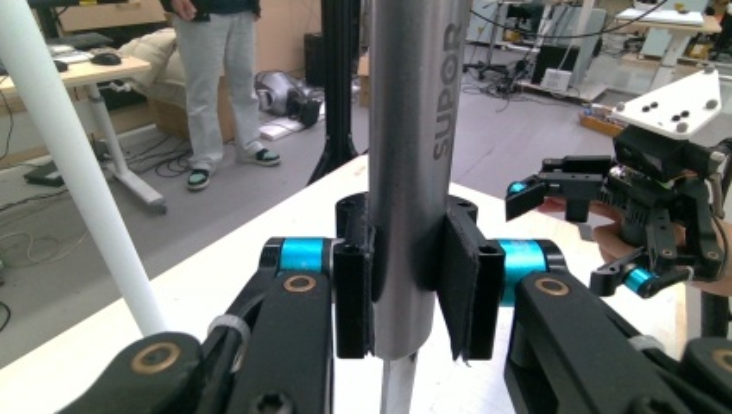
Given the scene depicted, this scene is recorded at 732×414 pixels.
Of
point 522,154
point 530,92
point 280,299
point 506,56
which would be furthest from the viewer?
point 506,56

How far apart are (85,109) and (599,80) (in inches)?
161.56

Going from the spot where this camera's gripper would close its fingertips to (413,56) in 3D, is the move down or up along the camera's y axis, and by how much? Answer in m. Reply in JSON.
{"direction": "up", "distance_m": 0.035}

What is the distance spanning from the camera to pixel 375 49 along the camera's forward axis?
0.243 ft

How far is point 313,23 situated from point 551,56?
2.04 m

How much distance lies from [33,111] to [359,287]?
20.7 centimetres

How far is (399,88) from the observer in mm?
74

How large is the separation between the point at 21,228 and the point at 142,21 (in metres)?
1.31

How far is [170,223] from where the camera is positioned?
1.58 metres

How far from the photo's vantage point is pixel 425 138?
79 mm

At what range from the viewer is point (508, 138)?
2465 millimetres

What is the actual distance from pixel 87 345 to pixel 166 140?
83.17 inches

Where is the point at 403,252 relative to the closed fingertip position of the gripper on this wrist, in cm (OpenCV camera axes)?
(-0.2, 0.5, -2.4)

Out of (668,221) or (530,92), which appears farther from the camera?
(530,92)

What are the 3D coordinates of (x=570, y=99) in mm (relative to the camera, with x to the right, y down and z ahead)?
(1772, -913, 3197)

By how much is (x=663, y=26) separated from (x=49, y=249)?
3.95 metres

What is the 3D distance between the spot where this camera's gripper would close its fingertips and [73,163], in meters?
0.20

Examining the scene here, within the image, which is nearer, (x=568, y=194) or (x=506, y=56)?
(x=568, y=194)

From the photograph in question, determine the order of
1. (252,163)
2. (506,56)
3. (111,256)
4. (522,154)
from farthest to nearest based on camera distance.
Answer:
(506,56)
(522,154)
(252,163)
(111,256)

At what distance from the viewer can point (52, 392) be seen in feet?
1.15

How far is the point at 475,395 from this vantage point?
36.1 centimetres

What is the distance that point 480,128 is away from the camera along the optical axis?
2.60 metres

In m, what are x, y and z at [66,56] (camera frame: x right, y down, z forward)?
(-1.064, -0.533, 1.324)

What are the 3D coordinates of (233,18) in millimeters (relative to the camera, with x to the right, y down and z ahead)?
(-547, -785, 1557)

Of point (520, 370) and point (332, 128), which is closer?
point (520, 370)

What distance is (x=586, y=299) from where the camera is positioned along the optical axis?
6.6 centimetres

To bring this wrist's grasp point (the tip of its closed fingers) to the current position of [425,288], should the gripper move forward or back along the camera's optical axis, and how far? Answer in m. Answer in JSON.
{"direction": "back", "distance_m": 0.018}
